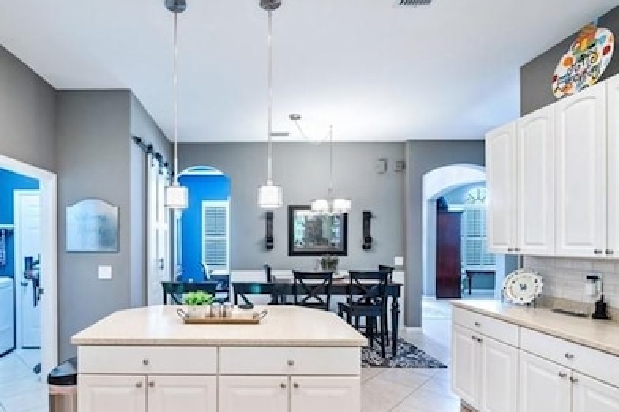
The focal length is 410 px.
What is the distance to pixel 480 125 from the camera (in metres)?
5.86

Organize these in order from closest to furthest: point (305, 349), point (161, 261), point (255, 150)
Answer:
point (305, 349) < point (161, 261) < point (255, 150)

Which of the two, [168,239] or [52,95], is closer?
[52,95]

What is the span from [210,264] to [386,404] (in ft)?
18.2

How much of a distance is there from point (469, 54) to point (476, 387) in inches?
101

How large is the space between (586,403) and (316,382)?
138 cm

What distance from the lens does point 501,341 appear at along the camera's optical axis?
2.91 m

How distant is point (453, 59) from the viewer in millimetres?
3716

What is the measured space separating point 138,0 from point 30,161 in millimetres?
1691

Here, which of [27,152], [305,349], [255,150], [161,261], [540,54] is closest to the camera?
[305,349]

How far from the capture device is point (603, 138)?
2743 millimetres

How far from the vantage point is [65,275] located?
351 cm

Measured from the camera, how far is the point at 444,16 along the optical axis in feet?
9.90

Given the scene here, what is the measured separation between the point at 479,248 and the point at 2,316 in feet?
32.6

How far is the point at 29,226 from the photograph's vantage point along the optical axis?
4304mm

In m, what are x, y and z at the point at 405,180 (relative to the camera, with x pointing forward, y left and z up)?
(6.56, -1.36, 0.34)

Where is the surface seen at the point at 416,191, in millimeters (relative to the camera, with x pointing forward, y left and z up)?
(6461, -1495, 169)

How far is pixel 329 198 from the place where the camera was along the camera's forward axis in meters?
6.45

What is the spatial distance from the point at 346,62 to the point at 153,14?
5.26 ft

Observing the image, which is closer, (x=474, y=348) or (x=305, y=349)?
(x=305, y=349)

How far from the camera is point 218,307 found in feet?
7.98

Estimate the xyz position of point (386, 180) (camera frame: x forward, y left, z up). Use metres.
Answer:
(6.56, -1.08, 0.34)

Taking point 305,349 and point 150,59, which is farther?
point 150,59
